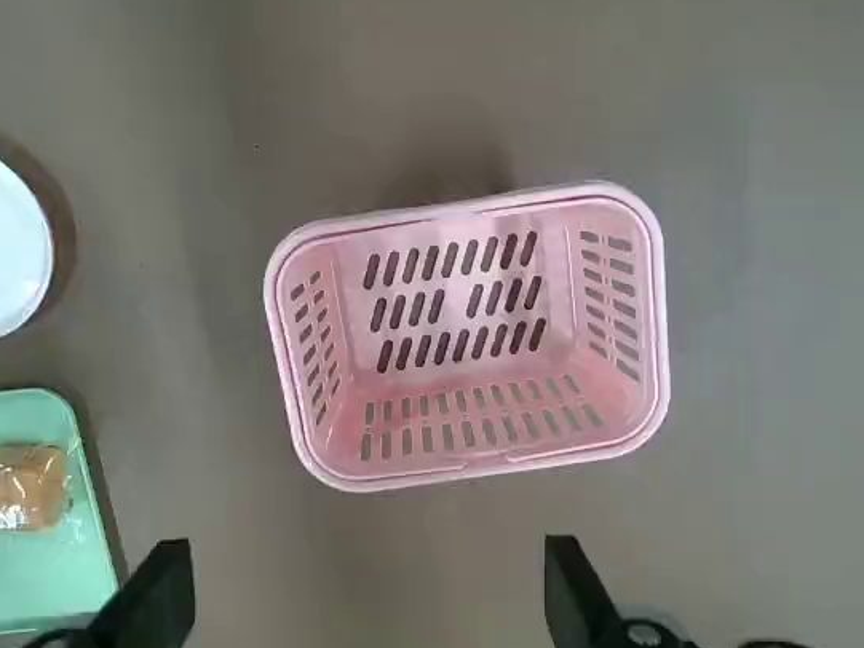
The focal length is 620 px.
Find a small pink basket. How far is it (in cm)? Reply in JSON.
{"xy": [478, 337], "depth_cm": 58.8}
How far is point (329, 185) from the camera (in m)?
0.558
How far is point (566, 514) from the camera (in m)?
0.631
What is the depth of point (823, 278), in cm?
57.3
